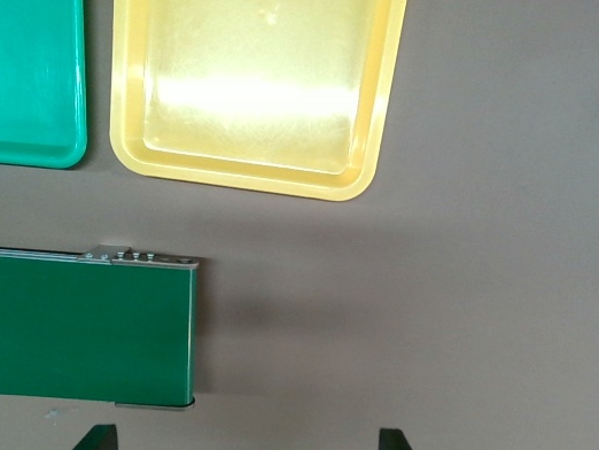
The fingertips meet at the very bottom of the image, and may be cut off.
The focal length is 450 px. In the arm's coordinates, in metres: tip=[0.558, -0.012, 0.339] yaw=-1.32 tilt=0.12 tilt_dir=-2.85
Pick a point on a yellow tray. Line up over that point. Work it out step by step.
Yellow tray: pixel (249, 94)
Where the gripper would land: (267, 257)
Offset right in the image ≈ -0.014 m
Offset up in the image ≈ 0.171 m
Image right, in the arm's axes = (cos(yaw), sin(yaw)) = (cos(-1.32), sin(-1.32)) = (0.248, -0.969)
Image up, in the arm's axes = (-sin(yaw), cos(yaw)) = (0.969, 0.248)
Move = offset right · image right + offset up · image up = -0.014 · (0.248, -0.969) + 0.171 · (0.969, 0.248) = (0.162, 0.056) m
Goal = tip + move = (0.558, -0.012) + (0.162, 0.056) = (0.720, 0.044) m
Distance to move = √(0.162² + 0.056²) = 0.171 m
Lined up before the move (within 0.02 m)? 0.171 ≥ 0.02, so no
